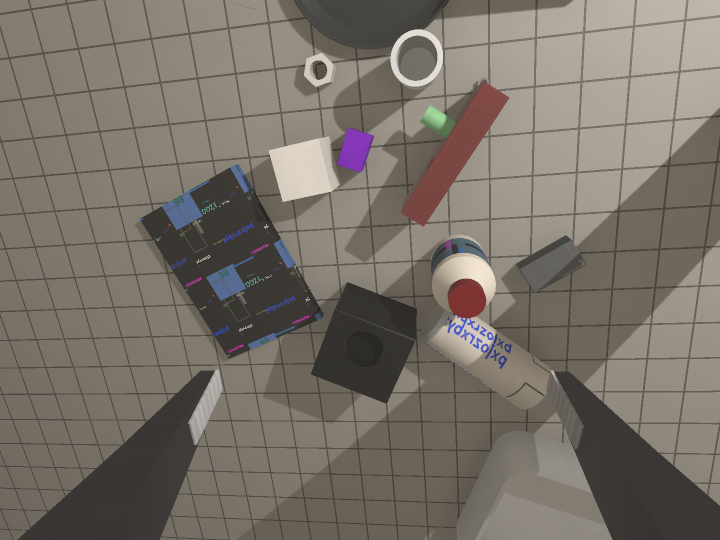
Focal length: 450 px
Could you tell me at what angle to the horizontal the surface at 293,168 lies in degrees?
0 degrees
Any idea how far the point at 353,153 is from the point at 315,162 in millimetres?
39 mm
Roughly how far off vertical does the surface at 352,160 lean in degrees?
90 degrees
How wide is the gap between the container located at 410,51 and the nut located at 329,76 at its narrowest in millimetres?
56 mm
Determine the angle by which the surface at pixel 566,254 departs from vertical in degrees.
90 degrees
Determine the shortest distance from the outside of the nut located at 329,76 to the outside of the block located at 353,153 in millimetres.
45 mm
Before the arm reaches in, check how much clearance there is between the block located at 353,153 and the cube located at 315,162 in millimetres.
6 mm
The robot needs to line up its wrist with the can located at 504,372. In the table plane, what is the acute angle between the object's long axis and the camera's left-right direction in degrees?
34 degrees
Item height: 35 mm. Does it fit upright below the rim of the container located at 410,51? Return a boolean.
True
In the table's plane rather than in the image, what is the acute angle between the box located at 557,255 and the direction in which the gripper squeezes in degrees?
34 degrees
